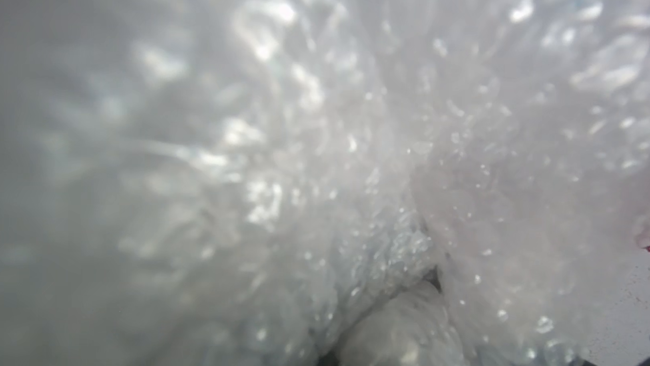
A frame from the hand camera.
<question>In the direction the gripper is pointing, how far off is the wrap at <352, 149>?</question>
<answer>0.2 in.</answer>
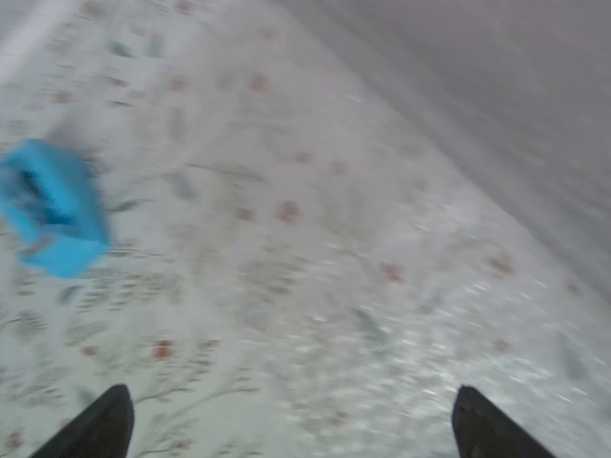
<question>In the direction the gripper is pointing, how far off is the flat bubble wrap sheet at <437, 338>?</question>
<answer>3.3 in.</answer>
